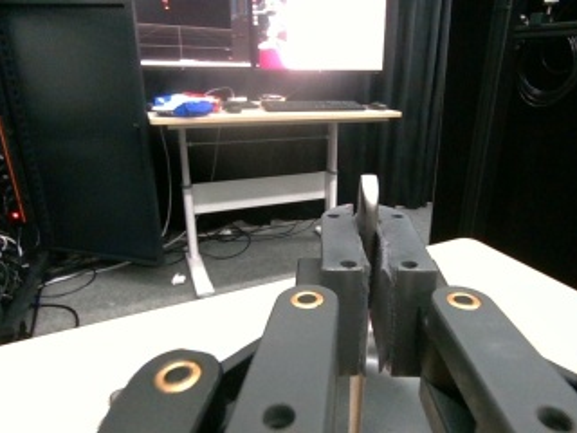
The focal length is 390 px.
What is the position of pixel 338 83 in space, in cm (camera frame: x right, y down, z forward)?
(26.6, -70.1, 205.7)

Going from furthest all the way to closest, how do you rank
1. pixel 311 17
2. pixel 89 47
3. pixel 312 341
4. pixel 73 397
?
pixel 311 17 → pixel 89 47 → pixel 73 397 → pixel 312 341

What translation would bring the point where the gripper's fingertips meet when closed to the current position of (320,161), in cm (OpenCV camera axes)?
(15.8, -31.0, 203.5)

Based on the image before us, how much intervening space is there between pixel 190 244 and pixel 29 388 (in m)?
1.476

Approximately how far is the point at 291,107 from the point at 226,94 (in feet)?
1.255

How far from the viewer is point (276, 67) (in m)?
1.740

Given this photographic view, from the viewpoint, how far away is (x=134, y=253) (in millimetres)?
1692

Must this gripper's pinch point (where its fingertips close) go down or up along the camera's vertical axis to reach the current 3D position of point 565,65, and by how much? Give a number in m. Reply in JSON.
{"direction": "up", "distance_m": 0.505}

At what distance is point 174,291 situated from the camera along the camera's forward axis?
168.9cm

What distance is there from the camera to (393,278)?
7.8 centimetres

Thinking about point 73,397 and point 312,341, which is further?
point 73,397

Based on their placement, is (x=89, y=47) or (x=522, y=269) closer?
(x=522, y=269)

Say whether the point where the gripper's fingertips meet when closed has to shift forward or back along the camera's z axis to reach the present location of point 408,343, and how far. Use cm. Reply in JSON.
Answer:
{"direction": "back", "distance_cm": 3.2}

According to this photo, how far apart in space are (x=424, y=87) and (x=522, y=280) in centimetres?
205.2

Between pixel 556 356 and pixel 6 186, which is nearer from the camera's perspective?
pixel 556 356

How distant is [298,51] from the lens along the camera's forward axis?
172.7 cm

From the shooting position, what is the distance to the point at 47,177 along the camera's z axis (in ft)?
5.573

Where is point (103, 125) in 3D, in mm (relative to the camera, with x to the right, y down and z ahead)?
(-677, -336, 1508)

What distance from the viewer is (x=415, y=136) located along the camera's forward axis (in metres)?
2.442

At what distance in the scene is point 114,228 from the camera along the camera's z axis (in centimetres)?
167.7

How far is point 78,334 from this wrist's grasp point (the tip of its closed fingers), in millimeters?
456

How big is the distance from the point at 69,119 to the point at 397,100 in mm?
1710

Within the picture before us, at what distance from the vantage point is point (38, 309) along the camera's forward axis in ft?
5.207

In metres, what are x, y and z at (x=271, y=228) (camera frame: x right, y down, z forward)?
(-0.093, 0.068, 2.299)

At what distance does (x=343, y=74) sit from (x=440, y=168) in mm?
882

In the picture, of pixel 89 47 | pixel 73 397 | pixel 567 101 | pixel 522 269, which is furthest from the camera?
pixel 89 47

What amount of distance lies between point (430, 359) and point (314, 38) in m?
1.838
